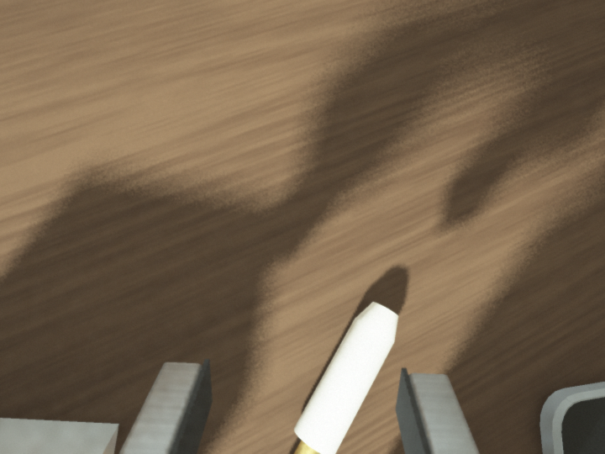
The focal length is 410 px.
The plug @ (346,381) is how far from the camera?
A. 5.8 cm
B. 11.1 cm
Answer: B. 11.1 cm
Estimate the true distance between the surface at (193,308) and the plug @ (346,381).
A. 7.6 cm
B. 12.3 cm
C. 2.9 cm
D. 4.7 cm
Answer: D. 4.7 cm
Estimate how far the surface at (226,239) lies from the surface at (512,412) in the physical scene.
A. 10.9 cm
B. 19.9 cm
C. 5.9 cm
Answer: A. 10.9 cm
Need depth of the surface at (512,412) from the camera.
A. 26.4 cm
B. 13.5 cm
C. 51.4 cm
Answer: B. 13.5 cm
I need to know which is nearer the camera, the surface at (381,150) or the surface at (71,177).
A. the surface at (381,150)
B. the surface at (71,177)
Answer: B. the surface at (71,177)
From this vantage point, how far off is the surface at (261,56)?
A. 18.4 cm
B. 8.6 cm
C. 12.5 cm
D. 26.9 cm
Answer: C. 12.5 cm
Can you tell how far the surface at (280,139) is from the camera?
A. 12.5 cm
B. 6.9 cm
Answer: A. 12.5 cm
